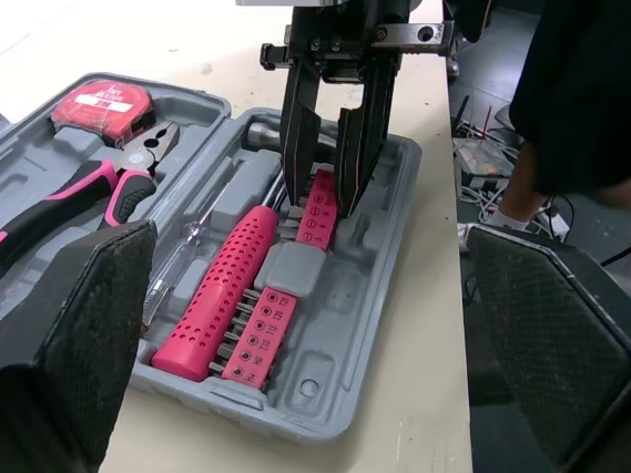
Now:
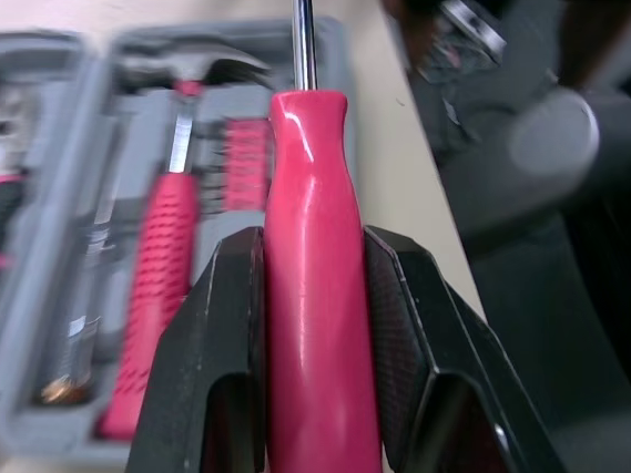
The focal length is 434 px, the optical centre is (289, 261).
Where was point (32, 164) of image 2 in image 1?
[161, 170]
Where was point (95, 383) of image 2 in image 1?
[152, 333]
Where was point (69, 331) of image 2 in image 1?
[150, 285]
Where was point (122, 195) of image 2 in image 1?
[220, 209]
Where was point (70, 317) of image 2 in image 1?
[155, 277]
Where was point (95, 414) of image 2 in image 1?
[149, 351]
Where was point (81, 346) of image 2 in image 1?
[154, 298]
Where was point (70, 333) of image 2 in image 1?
[150, 287]
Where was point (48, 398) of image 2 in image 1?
hidden
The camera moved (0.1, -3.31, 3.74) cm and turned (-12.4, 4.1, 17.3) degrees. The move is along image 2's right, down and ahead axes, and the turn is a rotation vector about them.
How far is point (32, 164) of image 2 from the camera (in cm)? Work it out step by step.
In image 1: (161, 170)
Lens distortion: small
With the camera's turn undone = (161, 170) rotated by (12.4, -4.1, -17.3) degrees = (79, 116)
Disparity in y = 116 - 164 = -48 px
Pixels from centre = 116 - 261 = -145 px
Depth = (focal length * move down - pixels from centre * move ahead) / disparity = (434 * (-3.31) - (-145) * 3.74) / (-48) = (-1436.54 - (-542.3)) / (-48) = -894.24 / (-48) = 18.6 cm
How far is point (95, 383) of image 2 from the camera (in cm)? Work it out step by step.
In image 1: (152, 333)
Lens distortion: small
With the camera's turn undone = (152, 333) rotated by (12.4, -4.1, -17.3) degrees = (135, 282)
Disparity in y = 282 - 383 = -101 px
Pixels from centre = 282 - 261 = 21 px
Depth = (focal length * move down - pixels from centre * move ahead) / disparity = (434 * (-3.31) - 21 * 3.74) / (-101) = (-1436.54 - 78.54) / (-101) = -1515.08 / (-101) = 15.0 cm
